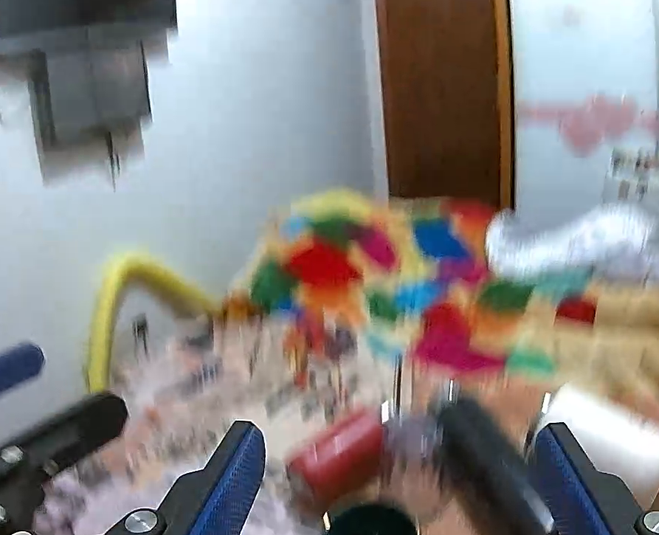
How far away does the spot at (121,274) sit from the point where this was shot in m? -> approx. 1.41 metres
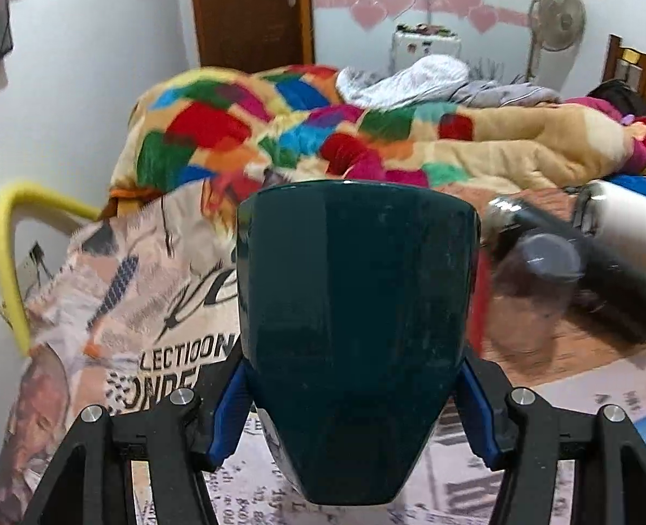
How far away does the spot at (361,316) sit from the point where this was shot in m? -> approx. 0.08 metres
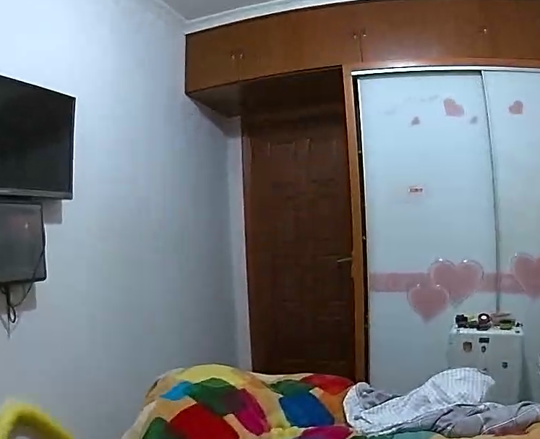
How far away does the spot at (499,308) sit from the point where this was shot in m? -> approx. 2.08 metres
